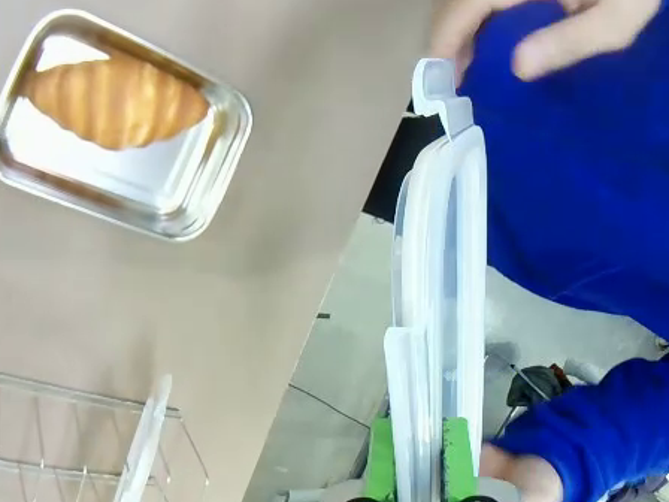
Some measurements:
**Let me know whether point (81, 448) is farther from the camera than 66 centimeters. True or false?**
false

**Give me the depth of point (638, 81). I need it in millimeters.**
Point (638, 81) sits about 355 millimeters away.

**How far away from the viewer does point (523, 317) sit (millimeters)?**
It's roughly 2362 millimeters from the lens.

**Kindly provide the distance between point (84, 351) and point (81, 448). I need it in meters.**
Straight line: 0.105 meters.

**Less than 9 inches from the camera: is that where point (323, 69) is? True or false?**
false

